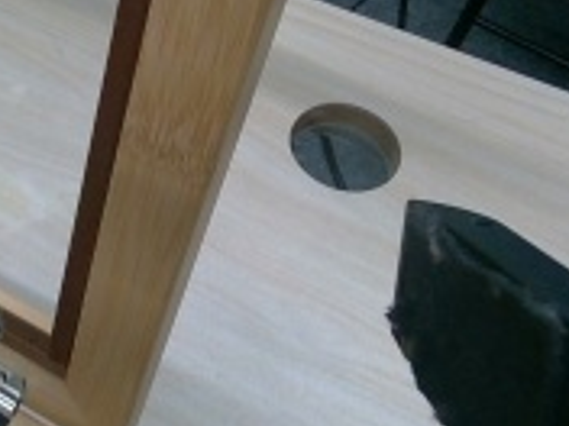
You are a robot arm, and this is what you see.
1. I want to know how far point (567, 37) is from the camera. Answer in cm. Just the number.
136.7
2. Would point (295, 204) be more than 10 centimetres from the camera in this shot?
Yes.
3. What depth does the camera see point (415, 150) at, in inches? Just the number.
13.3
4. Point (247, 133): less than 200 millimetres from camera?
No.
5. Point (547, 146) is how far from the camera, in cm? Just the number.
35.4
